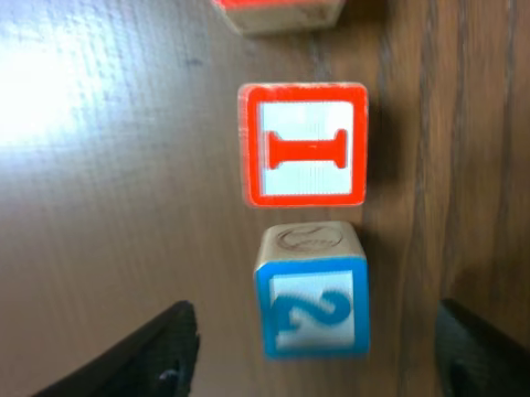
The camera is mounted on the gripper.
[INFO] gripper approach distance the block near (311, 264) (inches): 0.3
